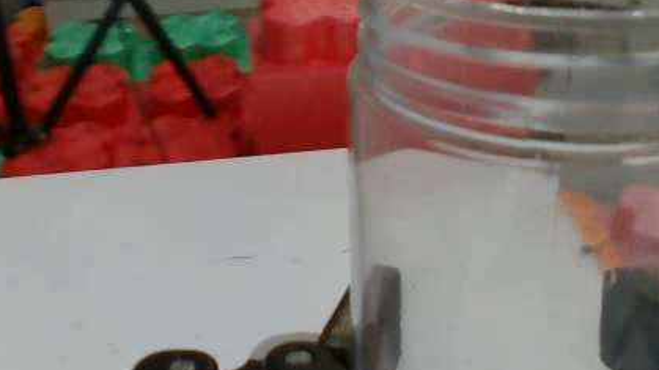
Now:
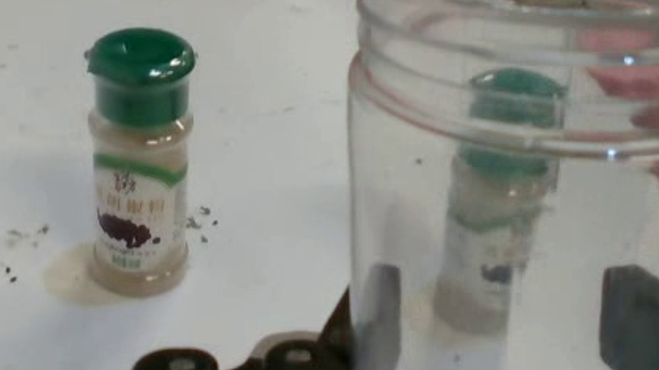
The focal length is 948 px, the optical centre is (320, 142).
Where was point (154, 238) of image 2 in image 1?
out of view
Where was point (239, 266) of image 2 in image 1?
out of view
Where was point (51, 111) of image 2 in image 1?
out of view
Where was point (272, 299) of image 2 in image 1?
out of view
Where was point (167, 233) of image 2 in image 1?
out of view
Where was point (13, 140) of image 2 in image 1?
out of view
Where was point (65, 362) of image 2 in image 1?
out of view
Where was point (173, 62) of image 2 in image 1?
out of view
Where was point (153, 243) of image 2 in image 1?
out of view
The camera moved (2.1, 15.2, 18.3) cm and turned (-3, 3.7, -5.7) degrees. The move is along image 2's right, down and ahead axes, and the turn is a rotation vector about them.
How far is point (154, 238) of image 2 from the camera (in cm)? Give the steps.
Match in image 1: out of view, so can't triangulate
Depth ≈ 36.5 cm
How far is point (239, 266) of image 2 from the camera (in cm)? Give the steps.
Match in image 1: out of view, so can't triangulate
Depth ≈ 39.8 cm
